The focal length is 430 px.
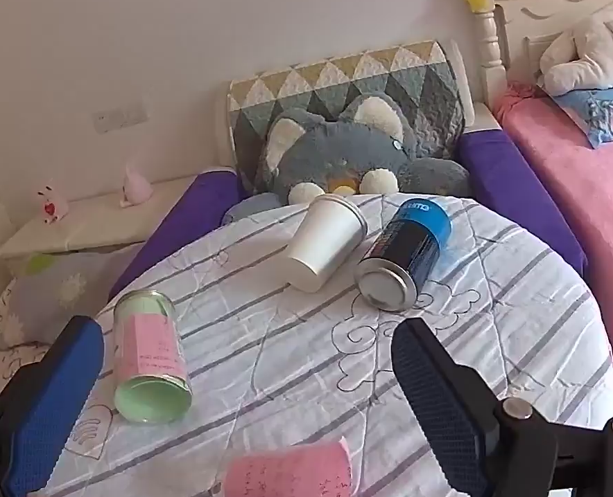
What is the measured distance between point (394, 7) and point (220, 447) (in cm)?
124.3

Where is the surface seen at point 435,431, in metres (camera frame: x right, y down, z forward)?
(0.031, 0.043, 0.091)

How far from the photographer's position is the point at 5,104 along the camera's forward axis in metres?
1.489

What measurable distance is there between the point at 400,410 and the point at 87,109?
5.329ft

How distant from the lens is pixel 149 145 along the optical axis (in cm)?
151.8

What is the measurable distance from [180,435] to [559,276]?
1.263ft

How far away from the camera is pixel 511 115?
3.557 feet

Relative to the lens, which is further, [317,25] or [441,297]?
[317,25]

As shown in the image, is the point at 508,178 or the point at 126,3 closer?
the point at 508,178

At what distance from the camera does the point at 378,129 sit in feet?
3.436

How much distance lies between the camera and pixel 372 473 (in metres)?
0.271

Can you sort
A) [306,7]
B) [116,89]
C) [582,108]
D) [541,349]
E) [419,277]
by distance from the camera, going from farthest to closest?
[116,89], [306,7], [582,108], [419,277], [541,349]

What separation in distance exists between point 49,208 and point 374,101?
54.59 inches

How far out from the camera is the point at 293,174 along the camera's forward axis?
3.594ft

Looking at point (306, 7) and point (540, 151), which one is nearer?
point (540, 151)

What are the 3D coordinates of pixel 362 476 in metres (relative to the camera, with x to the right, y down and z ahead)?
(0.044, 0.162, 0.272)

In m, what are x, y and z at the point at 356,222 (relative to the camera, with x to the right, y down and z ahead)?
(0.056, -0.028, 0.475)

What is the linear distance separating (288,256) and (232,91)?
0.968 metres

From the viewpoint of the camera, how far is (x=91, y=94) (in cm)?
142.6

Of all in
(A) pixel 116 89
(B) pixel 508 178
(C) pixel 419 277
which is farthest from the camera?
(A) pixel 116 89

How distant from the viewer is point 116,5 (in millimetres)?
1211

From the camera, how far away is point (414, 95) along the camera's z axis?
3.577ft

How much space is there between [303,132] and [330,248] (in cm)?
70.5
